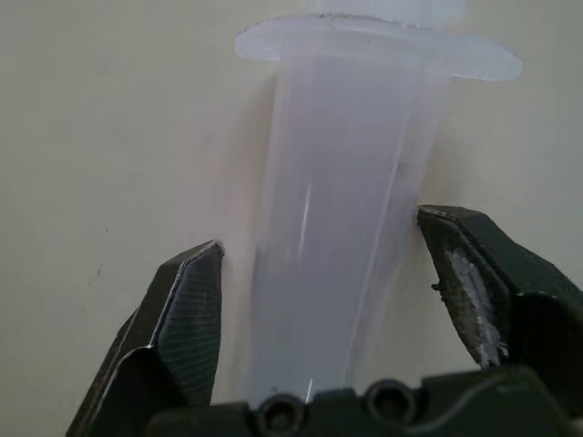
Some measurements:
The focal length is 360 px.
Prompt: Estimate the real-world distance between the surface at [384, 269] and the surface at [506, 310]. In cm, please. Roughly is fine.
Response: I'd say 3 cm.

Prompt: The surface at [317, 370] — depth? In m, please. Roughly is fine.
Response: About 0.09 m from the camera.

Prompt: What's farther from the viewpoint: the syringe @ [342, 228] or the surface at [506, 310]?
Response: The syringe @ [342, 228], it's more distant.

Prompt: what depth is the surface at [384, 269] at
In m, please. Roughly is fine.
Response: 0.09 m.

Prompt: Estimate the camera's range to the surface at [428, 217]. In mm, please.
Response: Close to 84 mm.

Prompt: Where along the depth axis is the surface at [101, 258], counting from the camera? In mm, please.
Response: Close to 120 mm.

